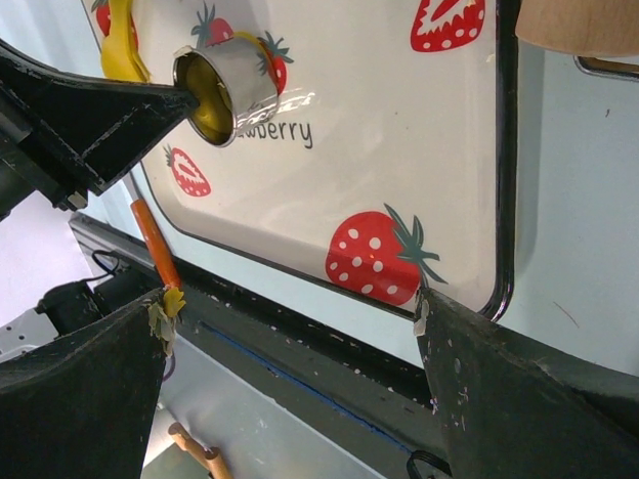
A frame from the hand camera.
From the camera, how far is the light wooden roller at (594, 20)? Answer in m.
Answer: 0.123
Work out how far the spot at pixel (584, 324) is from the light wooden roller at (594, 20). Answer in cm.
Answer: 13.5
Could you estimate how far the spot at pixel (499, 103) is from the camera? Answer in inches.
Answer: 6.8
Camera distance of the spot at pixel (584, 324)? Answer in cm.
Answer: 20.5
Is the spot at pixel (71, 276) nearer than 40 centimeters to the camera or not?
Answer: No
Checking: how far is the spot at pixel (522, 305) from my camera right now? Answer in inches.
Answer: 8.7
